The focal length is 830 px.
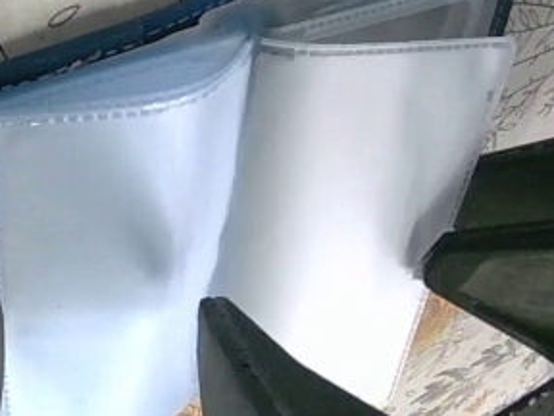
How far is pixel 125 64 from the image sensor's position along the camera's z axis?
13.0 centimetres

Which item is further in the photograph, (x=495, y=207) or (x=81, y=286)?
(x=495, y=207)

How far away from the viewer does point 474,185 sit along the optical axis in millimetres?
195

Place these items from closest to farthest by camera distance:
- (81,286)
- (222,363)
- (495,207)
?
(222,363), (81,286), (495,207)

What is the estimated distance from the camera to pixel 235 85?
150 mm

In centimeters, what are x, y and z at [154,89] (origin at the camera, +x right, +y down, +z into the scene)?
(-2.0, -1.9, 13.2)

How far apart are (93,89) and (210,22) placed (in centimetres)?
2.8

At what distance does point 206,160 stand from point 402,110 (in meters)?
0.039

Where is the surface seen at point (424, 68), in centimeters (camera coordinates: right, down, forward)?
(2.6, -2.6, 15.9)

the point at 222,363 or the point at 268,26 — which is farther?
the point at 268,26

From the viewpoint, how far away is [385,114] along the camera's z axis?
0.162 metres

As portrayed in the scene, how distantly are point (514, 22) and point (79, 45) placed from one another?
0.422 feet

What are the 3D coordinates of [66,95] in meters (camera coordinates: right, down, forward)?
(-0.032, -0.017, 0.124)

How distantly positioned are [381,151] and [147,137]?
0.167 feet

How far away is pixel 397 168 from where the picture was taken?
168mm

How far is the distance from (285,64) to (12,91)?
0.175 ft

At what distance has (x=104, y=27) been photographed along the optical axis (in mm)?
132

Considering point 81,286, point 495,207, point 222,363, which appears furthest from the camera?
point 495,207

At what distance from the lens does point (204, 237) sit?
0.540 feet

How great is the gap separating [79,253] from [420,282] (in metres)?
0.083

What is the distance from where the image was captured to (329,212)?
0.170 metres

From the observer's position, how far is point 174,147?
0.459ft
